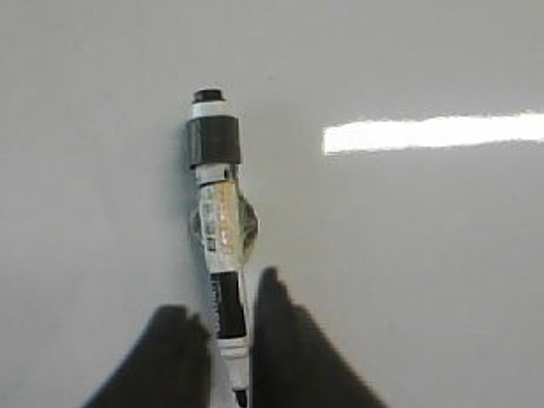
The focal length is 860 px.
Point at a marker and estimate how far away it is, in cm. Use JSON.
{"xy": [225, 223], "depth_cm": 37.1}
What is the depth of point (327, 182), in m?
0.40
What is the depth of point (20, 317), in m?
0.40
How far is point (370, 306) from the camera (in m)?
0.40
